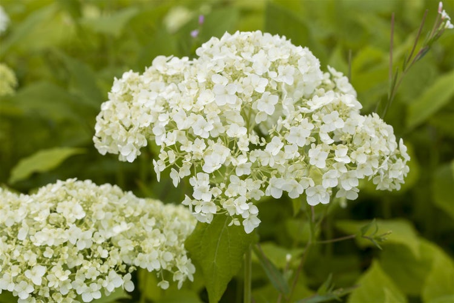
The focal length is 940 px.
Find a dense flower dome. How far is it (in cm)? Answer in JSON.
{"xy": [250, 128], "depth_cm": 57.8}
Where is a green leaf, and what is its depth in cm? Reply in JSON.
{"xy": [384, 227], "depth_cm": 79.7}
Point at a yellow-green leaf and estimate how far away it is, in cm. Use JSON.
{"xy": [42, 162], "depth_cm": 74.9}
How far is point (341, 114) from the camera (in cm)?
56.6
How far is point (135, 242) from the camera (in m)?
0.587
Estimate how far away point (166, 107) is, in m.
0.575
